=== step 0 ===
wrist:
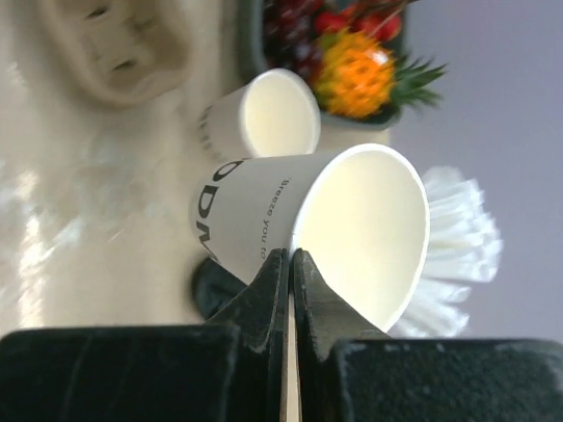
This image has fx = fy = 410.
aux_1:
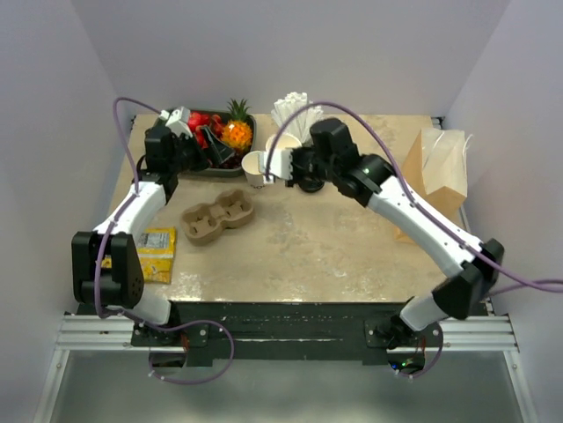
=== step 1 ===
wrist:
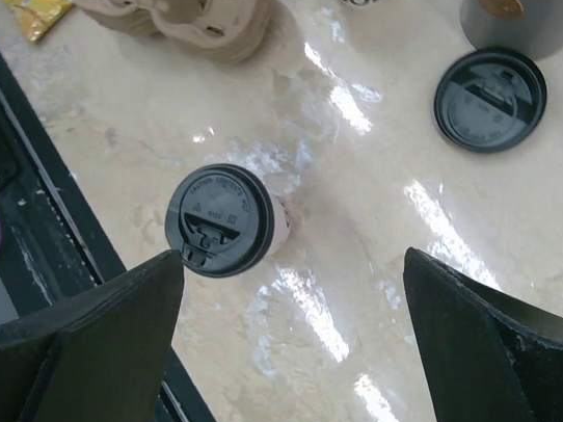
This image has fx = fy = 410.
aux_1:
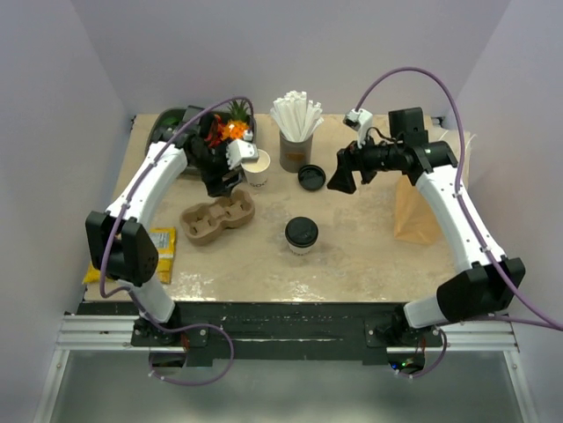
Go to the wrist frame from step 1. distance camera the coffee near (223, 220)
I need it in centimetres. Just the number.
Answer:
31.4
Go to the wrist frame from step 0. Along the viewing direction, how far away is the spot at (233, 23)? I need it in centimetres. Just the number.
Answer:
45.8
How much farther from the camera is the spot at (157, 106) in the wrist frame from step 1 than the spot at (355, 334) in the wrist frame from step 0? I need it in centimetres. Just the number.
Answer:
44.1
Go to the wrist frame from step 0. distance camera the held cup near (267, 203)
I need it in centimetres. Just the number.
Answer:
16.3
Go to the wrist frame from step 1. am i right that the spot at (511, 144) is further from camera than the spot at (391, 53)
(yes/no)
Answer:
no
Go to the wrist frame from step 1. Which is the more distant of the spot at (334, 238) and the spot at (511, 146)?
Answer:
spot at (334, 238)
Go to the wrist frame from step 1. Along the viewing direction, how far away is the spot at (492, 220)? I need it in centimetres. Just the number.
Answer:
36.3
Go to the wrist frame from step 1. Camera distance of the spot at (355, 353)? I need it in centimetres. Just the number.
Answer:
39.1
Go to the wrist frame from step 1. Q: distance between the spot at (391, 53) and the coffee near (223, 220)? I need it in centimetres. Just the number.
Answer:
24.0
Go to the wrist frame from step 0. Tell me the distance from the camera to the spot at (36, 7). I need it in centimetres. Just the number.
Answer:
33.9
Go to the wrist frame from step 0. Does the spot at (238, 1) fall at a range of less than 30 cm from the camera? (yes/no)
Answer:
no
